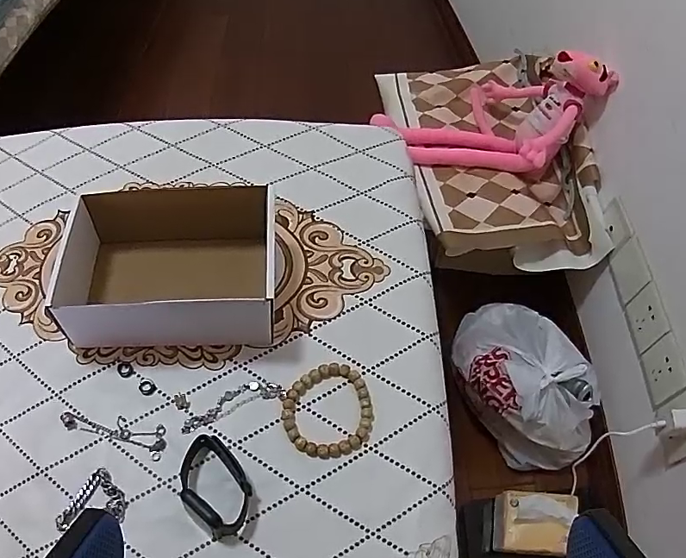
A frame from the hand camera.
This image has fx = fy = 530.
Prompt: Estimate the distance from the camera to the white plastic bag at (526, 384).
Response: Somewhere near 73.3 cm.

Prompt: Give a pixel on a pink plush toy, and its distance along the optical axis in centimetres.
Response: (549, 122), 86.5 cm

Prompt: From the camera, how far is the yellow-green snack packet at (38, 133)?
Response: No yellow-green snack packet in view, so I can't say.

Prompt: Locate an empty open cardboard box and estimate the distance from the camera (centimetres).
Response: (169, 267), 47.7 cm

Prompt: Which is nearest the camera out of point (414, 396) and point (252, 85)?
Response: Looks like point (414, 396).

